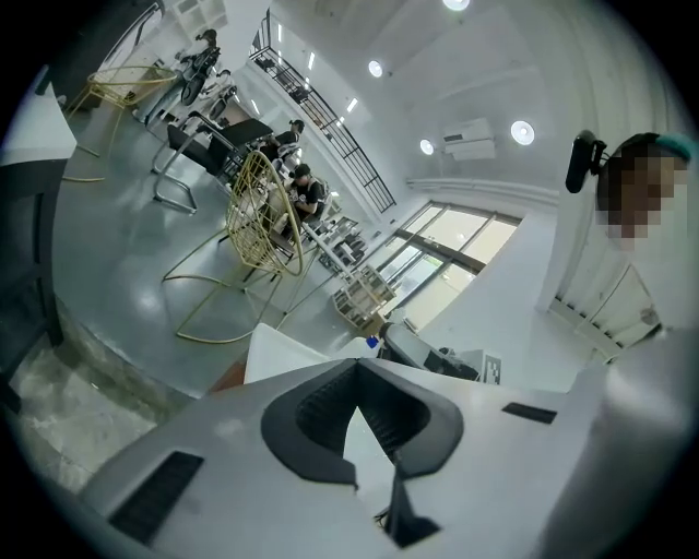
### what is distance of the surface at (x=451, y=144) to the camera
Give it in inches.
Around 135.9 in

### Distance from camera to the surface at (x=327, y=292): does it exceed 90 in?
Yes

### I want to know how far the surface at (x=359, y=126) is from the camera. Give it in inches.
Around 184.7 in

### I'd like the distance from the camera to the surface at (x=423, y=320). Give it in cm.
Around 311.4 cm

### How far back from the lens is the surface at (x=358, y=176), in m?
Around 5.459 m

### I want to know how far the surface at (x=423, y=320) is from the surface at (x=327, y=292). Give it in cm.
Around 197.6 cm

